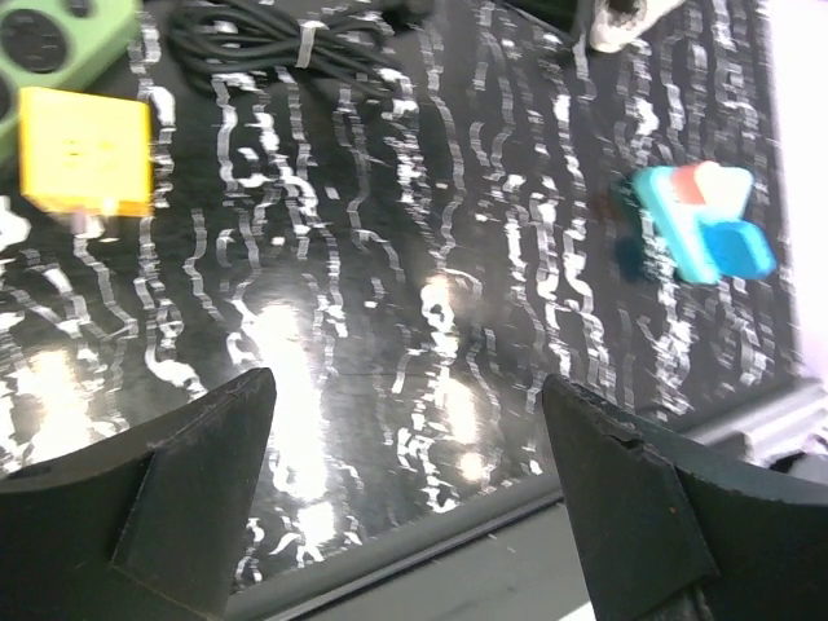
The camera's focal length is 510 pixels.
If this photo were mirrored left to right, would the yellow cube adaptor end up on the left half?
no
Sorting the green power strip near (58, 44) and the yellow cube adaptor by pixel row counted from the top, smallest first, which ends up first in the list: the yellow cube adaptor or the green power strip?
the green power strip
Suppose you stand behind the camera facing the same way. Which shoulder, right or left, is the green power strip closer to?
left
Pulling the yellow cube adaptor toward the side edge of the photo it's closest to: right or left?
left
